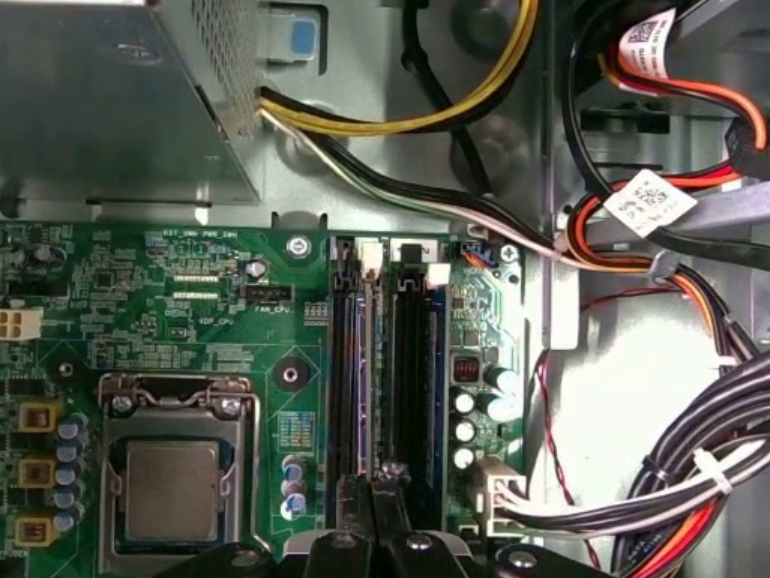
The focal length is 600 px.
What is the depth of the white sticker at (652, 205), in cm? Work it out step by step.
True size ≈ 1.3 cm
Opposite edges: (629, 182), (669, 222)
Size in pixels = √((669 - 629)² + (222 - 182)²) = 57 px
Depth = focal length × true size / size in pixels = 600 × 1.3 / 57 = 13.7 cm
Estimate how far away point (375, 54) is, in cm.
21.8
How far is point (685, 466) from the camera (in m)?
0.16
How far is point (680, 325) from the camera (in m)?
0.22
